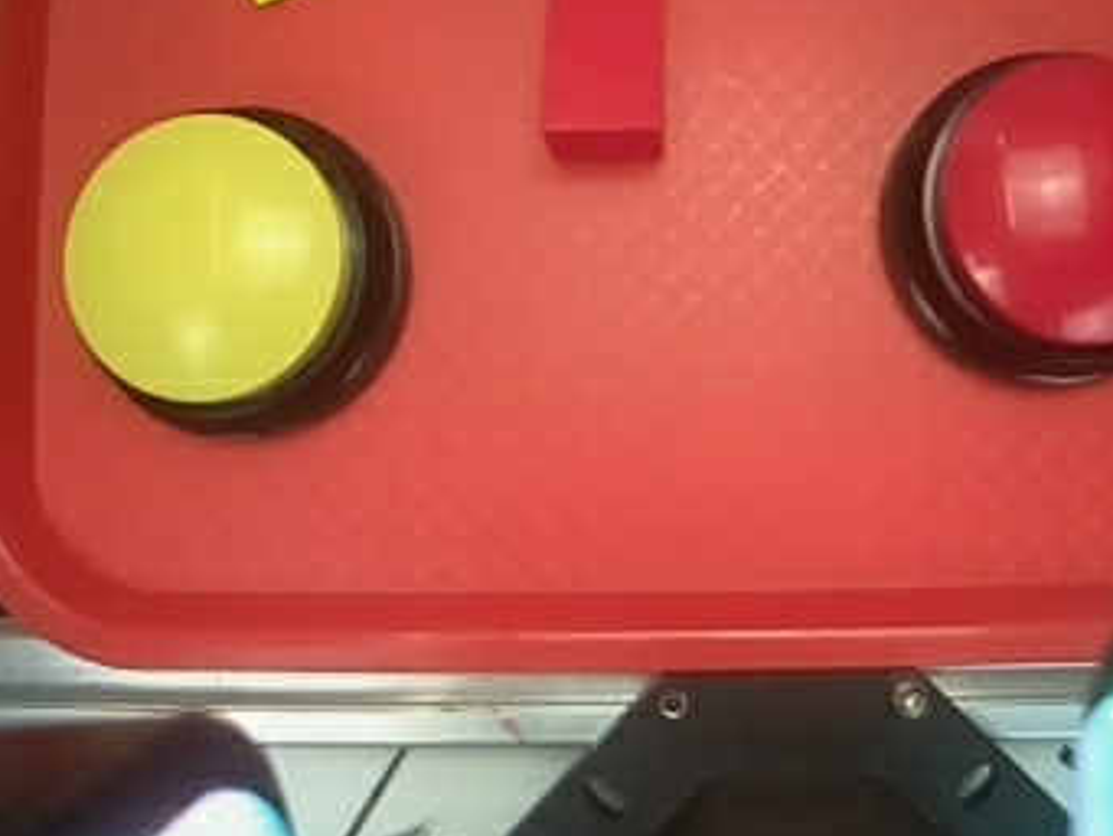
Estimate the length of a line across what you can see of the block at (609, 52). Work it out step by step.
Real span ≈ 3.0 cm
Edges: (543, 52), (664, 52)
Apparent span = 664 - 543 = 121 px
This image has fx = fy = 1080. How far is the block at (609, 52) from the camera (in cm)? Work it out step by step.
Distance = focal length · real span / apparent span = 1080 · 3.0 / 121 = 26.8 cm
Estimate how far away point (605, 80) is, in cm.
26.4
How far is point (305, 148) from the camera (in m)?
0.263
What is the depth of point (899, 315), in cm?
28.9
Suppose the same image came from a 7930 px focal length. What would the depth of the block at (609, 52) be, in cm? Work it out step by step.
Distance = focal length · real span / apparent span = 7930 · 3.0 / 121 = 196.6 cm
